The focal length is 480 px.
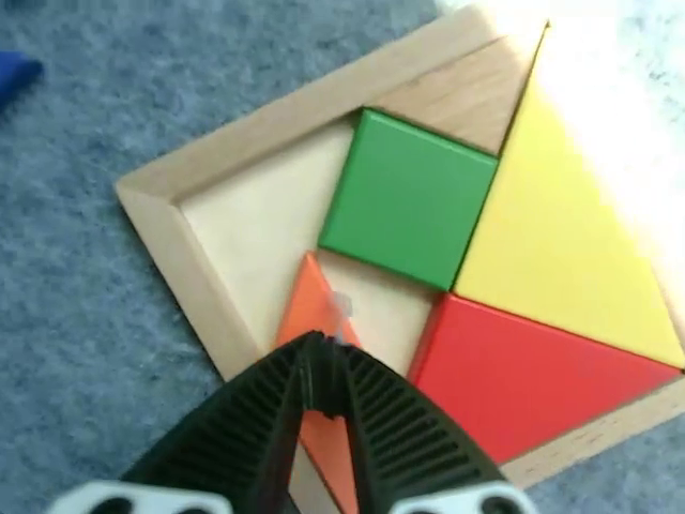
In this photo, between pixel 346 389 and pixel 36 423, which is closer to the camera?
pixel 346 389

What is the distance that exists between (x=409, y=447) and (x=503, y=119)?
79 mm

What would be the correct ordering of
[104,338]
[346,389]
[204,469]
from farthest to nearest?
[104,338], [346,389], [204,469]

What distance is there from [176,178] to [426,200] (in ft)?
0.198

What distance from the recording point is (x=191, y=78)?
0.392 ft

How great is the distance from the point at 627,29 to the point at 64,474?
0.624 feet

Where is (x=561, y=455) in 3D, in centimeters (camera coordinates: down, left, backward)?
(5.4, -5.6, -13.1)

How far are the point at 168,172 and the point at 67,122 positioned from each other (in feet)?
0.096

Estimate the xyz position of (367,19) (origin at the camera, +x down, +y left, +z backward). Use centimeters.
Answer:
(-5.9, -0.3, -12.1)

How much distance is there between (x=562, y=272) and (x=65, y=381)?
0.432ft

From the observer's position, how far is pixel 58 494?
131 millimetres

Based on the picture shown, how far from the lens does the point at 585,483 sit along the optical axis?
142 millimetres

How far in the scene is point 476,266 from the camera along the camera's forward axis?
0.397 ft

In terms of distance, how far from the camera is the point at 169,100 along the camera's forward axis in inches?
4.71

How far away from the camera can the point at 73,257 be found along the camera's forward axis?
12.3 centimetres

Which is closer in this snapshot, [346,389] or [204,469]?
[204,469]

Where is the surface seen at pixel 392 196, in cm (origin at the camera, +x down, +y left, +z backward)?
(-1.5, -0.9, -11.7)

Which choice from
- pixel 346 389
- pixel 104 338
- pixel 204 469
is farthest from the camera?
pixel 104 338

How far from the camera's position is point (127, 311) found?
12.6 centimetres

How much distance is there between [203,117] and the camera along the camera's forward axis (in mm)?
121

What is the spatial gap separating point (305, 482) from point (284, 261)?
59 millimetres

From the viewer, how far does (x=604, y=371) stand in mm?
128
